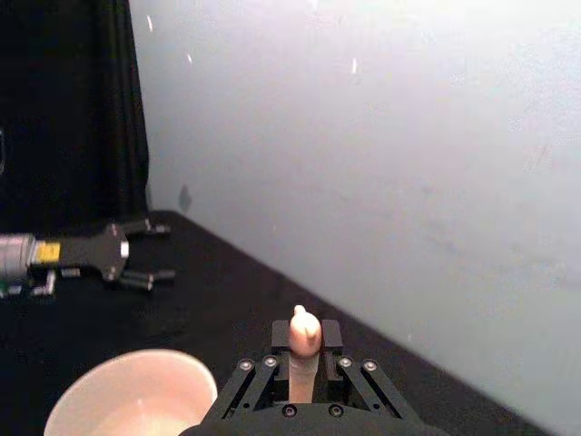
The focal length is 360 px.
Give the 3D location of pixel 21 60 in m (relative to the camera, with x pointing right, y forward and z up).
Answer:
(-0.616, 0.816, 0.364)

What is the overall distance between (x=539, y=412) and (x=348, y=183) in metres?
0.349

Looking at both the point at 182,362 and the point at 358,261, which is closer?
the point at 182,362

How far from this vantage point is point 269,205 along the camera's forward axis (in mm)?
662

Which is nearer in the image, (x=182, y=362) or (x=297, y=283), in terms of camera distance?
(x=182, y=362)

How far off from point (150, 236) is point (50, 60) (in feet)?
2.239

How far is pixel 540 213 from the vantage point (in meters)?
0.351

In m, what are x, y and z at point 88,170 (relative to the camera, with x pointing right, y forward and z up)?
(-0.552, 0.979, 0.132)

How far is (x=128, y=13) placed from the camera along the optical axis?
2.961ft

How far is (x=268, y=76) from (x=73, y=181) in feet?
2.214

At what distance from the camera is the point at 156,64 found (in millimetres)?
868

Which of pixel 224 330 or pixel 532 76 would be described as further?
pixel 224 330

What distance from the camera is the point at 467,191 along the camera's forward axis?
39.8 cm

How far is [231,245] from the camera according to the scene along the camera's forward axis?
76.3 centimetres

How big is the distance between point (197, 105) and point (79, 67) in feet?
1.253

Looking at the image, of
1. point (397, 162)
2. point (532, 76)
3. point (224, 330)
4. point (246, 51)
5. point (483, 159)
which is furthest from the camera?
point (246, 51)

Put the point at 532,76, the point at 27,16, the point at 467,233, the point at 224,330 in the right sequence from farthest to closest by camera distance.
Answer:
the point at 27,16 > the point at 224,330 > the point at 467,233 > the point at 532,76

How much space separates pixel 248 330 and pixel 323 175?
0.830 ft

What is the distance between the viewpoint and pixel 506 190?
0.369 meters

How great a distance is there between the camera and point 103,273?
0.390m

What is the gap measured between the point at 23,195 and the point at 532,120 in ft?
3.481

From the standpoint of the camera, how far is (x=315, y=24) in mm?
501

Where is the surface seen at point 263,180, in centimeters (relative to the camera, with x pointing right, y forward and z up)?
(-4.6, 65.8, 7.0)
